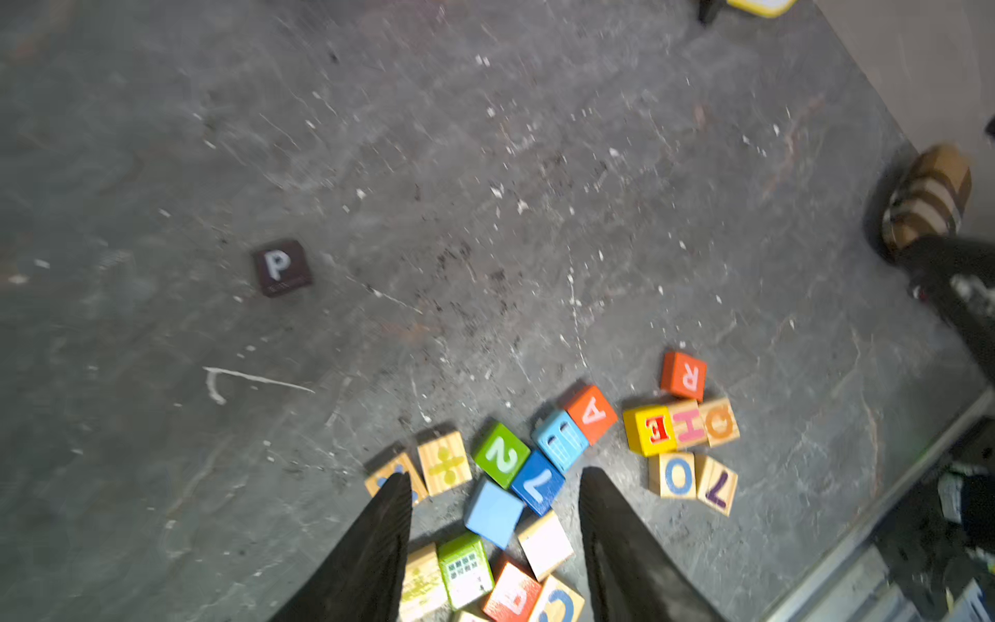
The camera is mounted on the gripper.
Q: The green block @ column 468, row 579: still ahead of the fingertips after they advance 2 centimeters in the direction they face?
A: Yes
Q: Tool frame: the green block @ column 468, row 579's up/down offset from the tool axis?
A: Down by 15.7 centimeters
Q: How far must you still advance to be level with the blue block @ column 495, row 508?
A: 8.5 centimeters
